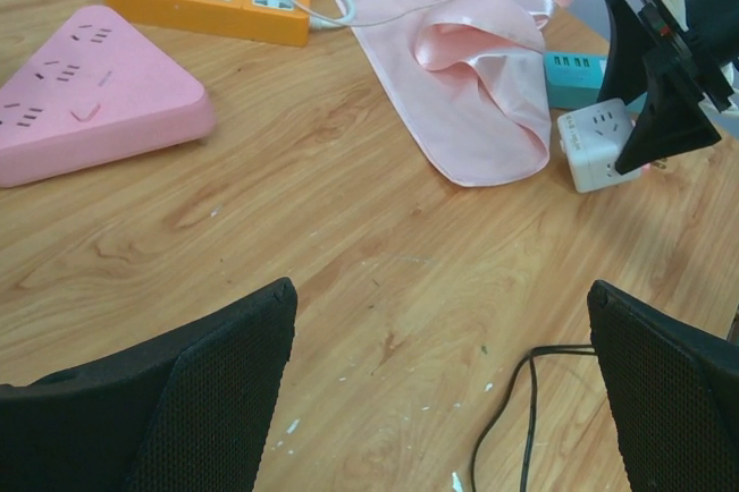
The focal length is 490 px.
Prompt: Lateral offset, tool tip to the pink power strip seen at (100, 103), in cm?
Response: Best guess: 21.4 cm to the left.

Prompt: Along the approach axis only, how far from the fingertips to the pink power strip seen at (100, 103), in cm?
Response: Something like 16.6 cm.

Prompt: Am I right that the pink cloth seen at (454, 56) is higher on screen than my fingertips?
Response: Yes.

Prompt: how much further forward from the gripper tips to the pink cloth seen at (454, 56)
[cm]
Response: Close to 34.6 cm.

